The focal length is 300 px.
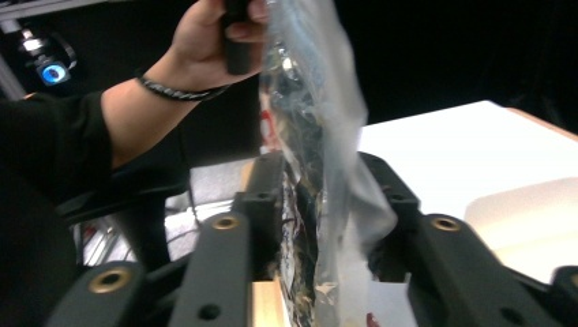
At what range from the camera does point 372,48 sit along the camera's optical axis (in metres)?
1.147

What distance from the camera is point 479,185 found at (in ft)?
1.385

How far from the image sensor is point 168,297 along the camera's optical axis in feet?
0.216

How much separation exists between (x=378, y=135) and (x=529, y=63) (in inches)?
46.58

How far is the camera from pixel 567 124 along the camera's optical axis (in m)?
1.346

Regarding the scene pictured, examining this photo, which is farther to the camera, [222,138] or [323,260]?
[222,138]

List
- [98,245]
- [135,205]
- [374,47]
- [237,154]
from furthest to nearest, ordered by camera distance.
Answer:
[237,154] > [98,245] > [374,47] > [135,205]

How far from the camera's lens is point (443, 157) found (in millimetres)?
493

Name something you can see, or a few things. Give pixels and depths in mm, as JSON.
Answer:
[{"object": "bag", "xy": [321, 136], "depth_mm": 82}]

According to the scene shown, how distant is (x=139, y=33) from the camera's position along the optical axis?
3.254 ft

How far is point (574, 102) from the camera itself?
4.300ft

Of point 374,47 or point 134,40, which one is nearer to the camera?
point 134,40

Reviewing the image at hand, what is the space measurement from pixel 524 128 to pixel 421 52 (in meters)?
0.795

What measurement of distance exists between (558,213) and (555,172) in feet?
0.564

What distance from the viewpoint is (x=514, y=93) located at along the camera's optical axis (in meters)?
1.376

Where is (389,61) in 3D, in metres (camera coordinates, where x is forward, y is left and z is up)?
(1.191, -0.405, 0.407)

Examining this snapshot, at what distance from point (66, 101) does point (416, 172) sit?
0.516 m

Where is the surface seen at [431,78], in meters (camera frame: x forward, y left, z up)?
(1.275, -0.617, 0.366)
